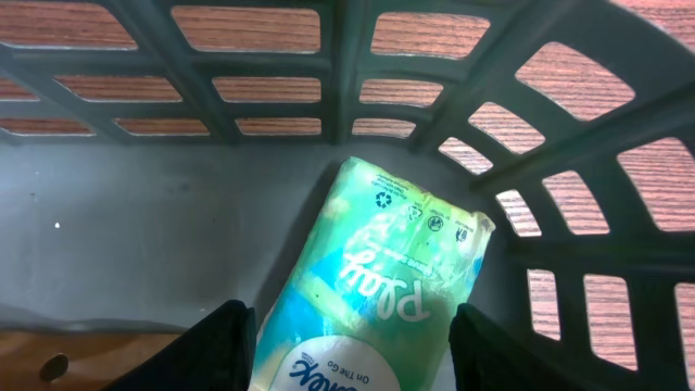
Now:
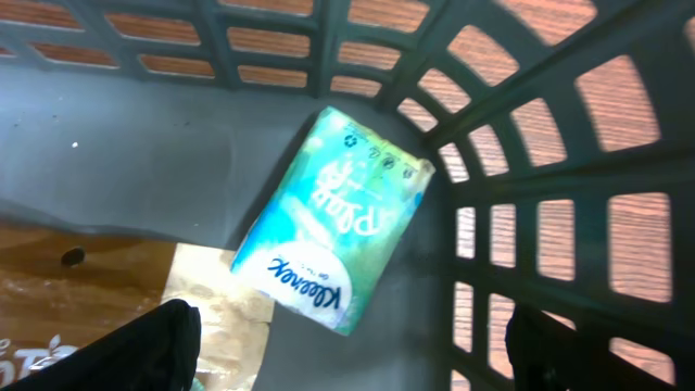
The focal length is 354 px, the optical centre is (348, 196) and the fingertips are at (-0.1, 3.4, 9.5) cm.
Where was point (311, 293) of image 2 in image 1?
out of view
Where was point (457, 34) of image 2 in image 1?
[531, 56]
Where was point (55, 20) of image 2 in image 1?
[3, 92]
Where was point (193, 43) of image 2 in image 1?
[175, 100]
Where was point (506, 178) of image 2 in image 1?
[607, 242]
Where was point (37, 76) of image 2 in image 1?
[7, 151]
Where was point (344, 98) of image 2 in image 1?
[370, 141]
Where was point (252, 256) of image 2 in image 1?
[270, 360]
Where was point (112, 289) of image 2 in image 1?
out of view
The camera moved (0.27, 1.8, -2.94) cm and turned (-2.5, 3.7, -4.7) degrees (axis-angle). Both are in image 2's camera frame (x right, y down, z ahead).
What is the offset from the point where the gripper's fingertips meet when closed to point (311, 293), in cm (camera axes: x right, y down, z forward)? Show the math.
In image 1: out of view, so can't triangulate
Estimated depth ≈ 13.2 cm
Right of the camera = (x - centre x) * depth / focal length = (311 - 348) * 13.2 / 354 = -1.4 cm
Down from the camera = (y - centre y) * depth / focal length = (293 - 196) * 13.2 / 354 = 3.6 cm
Offset = (right, down, depth) - fingertips = (-1.4, 3.6, 13.2) - (-0.1, 3.4, 9.5) = (-1.3, 0.2, 3.7) cm
Between the fingers? no
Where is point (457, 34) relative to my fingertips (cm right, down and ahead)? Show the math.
In image 1: (531, 56)
Lens distortion: small
With the camera's turn undone = (531, 56) rotated by (2.5, -3.7, 4.7) degrees = (517, 57)
Disparity in x = 517 - 457 = 60 px
Pixels from centre = 517 - 348 = 169 px
Depth = (focal length * move right - pixels from centre * move ahead) / disparity = (354 * 0.27 - 169 * (-2.94)) / 60 = (95.58 - (-496.86)) / 60 = 592.44 / 60 = 9.9 cm
Right of the camera = (x - centre x) * depth / focal length = (457 - 348) * 9.9 / 354 = 3.0 cm
Down from the camera = (y - centre y) * depth / focal length = (34 - 196) * 9.9 / 354 = -4.5 cm
Offset = (right, down, depth) - fingertips = (3.0, -4.5, 9.9) - (-0.1, 3.4, 9.5) = (3.1, -7.9, 0.4) cm
Between the fingers? no
